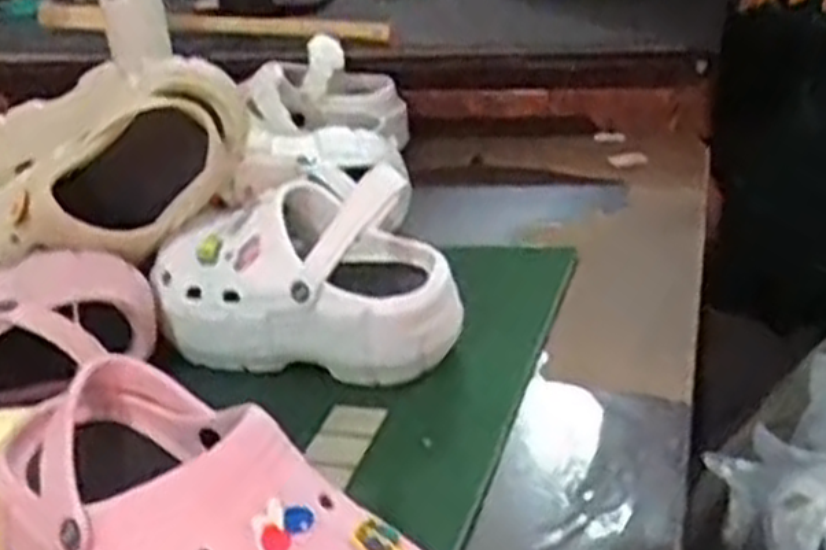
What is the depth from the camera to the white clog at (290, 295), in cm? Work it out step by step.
Edge pixels: (149, 279), (455, 279)
Real size across the view ≈ 22.4 cm
Apparent size = 455 - 149 = 306 px
Focal length ≈ 1080 px
Distance = focal length · real size / apparent size = 1080 · 22.4 / 306 = 79.1 cm
